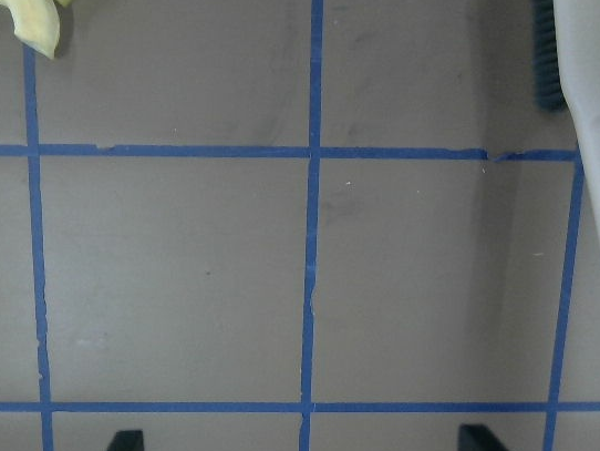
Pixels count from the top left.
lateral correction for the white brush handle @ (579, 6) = right
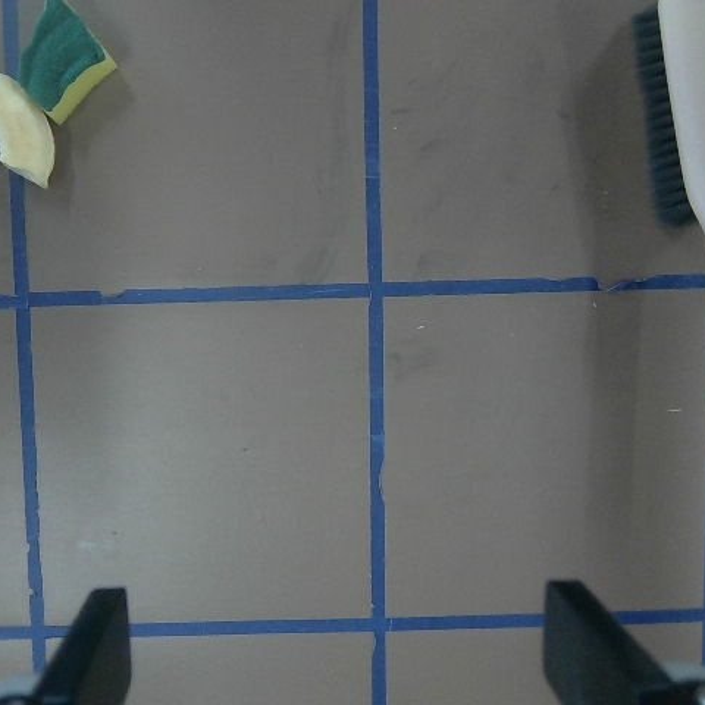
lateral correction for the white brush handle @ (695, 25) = right
